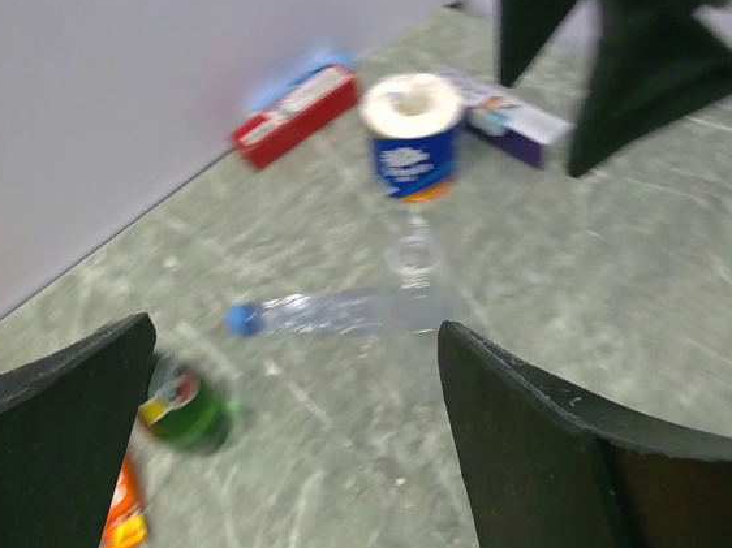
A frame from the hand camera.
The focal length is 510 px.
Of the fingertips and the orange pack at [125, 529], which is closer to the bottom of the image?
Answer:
The orange pack at [125, 529]
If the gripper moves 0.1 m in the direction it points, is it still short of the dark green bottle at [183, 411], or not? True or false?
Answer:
False
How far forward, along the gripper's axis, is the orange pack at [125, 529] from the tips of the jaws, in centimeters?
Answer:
2.1 cm
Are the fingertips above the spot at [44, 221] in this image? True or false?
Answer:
False
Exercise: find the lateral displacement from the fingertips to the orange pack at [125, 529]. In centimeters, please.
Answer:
15.6 cm to the left
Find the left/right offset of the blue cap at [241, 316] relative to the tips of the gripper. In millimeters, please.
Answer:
70 mm to the left
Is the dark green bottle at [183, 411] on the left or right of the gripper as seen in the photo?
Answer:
Left
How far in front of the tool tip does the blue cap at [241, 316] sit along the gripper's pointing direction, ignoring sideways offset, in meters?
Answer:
0.209 m
